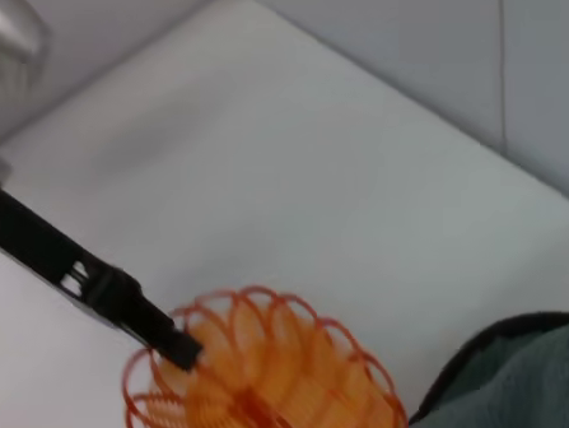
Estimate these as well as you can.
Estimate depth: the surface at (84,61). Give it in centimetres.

79.7 cm

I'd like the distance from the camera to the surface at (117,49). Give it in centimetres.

81.3 cm

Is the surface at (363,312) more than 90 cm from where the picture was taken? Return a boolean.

false

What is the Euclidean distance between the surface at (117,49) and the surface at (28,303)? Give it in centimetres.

32.8 cm

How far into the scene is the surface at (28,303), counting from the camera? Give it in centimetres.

58.5 cm

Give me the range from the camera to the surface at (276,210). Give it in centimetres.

58.9 cm

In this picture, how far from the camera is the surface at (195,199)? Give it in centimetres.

62.1 cm

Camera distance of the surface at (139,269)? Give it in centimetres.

59.1 cm

